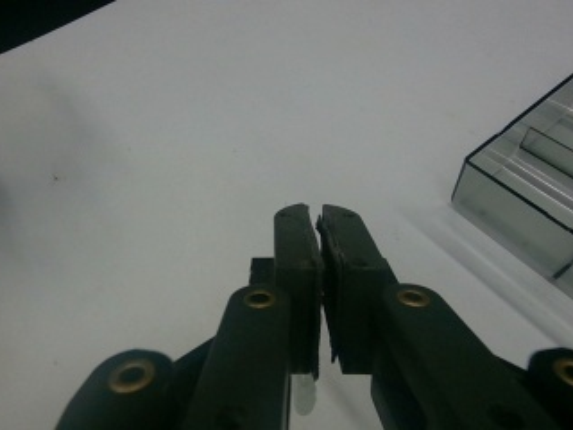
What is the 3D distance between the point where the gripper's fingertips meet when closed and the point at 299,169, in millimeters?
145

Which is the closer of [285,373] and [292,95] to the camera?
[285,373]

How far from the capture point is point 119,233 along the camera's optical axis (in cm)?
24.0

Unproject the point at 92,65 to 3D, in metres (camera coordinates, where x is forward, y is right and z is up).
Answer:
(0.348, -0.176, 0.136)

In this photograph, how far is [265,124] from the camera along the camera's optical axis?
279 millimetres

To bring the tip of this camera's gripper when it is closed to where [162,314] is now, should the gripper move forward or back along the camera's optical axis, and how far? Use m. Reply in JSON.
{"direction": "forward", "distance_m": 0.095}

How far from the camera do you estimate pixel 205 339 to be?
197mm

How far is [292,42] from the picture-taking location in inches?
13.08

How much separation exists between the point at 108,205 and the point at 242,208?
0.091 meters

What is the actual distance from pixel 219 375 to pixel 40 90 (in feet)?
1.224

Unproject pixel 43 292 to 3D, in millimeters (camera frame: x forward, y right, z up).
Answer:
(223, -141, -45)

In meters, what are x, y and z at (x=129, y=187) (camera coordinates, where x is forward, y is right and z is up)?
(0.261, -0.106, 0.019)

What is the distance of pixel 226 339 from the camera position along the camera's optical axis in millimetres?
61

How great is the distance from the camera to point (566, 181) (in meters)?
0.220

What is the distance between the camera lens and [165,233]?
0.775ft

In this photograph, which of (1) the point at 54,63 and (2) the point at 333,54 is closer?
(2) the point at 333,54

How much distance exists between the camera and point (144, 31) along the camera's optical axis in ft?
1.215

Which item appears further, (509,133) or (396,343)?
(509,133)

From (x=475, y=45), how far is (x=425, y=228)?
0.177 metres

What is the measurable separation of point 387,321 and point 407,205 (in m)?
0.172

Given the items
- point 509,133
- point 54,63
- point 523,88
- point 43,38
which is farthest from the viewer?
point 43,38

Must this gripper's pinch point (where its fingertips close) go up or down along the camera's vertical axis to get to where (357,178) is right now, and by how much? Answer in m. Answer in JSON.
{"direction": "up", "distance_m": 0.029}

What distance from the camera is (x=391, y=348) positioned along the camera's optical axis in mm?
65

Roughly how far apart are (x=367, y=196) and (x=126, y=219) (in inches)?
5.99

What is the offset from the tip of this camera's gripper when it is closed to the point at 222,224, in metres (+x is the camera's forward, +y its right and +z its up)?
(0.123, -0.046, 0.000)

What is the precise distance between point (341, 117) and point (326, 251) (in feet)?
0.668

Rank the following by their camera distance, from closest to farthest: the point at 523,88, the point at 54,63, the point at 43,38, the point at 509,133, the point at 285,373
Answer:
1. the point at 285,373
2. the point at 509,133
3. the point at 523,88
4. the point at 54,63
5. the point at 43,38
